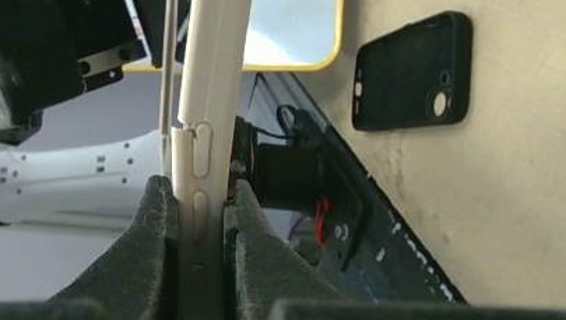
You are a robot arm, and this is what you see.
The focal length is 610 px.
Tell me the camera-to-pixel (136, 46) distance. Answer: Approximately 0.273 m
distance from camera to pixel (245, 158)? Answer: Approximately 0.538 m
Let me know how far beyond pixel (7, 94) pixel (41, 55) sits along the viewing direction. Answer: Approximately 0.069 m
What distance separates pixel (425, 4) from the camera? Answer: Approximately 0.457 m
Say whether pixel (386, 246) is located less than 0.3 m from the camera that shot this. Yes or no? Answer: No
